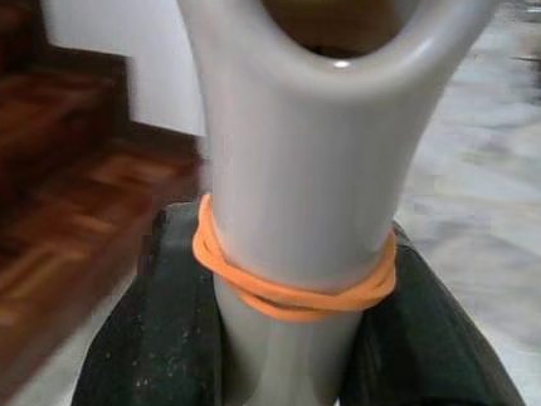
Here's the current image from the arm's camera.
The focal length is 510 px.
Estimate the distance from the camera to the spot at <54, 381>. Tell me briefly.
Roughly 876 mm from the viewpoint.

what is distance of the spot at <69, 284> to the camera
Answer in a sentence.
That's 877 mm.

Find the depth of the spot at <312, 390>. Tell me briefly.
Close to 73 mm.

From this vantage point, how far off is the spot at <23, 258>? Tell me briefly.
916 mm or so.

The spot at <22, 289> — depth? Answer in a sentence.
Its depth is about 858 mm.

